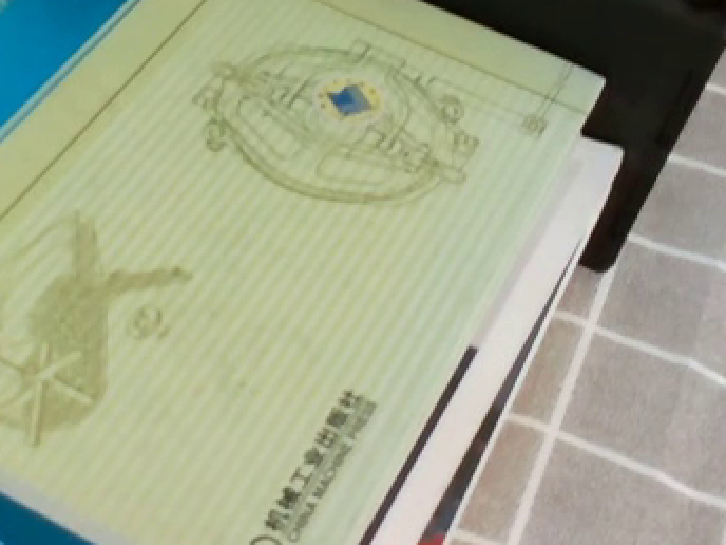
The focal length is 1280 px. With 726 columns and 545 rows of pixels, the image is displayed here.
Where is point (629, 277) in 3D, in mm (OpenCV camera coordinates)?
(74, 2, 365)

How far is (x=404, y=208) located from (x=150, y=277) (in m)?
0.059

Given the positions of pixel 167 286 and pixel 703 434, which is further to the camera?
pixel 703 434

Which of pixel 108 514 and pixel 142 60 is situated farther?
pixel 142 60

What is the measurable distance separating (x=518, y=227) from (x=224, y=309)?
70 millimetres

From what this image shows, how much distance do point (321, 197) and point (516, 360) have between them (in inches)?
2.30

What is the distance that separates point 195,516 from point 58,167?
88mm

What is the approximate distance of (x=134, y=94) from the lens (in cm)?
28.9

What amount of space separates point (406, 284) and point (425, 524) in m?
0.050

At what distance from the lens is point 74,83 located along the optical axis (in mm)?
288

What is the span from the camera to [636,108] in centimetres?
32.3

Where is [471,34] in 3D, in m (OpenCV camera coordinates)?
(0.026, -0.058, 0.320)

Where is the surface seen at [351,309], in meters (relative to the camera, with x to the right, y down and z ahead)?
(-0.002, 0.008, 0.261)

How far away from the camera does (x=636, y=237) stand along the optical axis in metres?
0.375

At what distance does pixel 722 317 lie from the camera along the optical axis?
0.361 m

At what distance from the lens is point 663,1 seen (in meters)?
0.304

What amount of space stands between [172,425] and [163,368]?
1.3cm

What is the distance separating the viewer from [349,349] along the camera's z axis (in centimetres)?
25.5

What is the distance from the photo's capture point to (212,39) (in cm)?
30.4

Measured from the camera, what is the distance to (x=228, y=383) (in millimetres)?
245
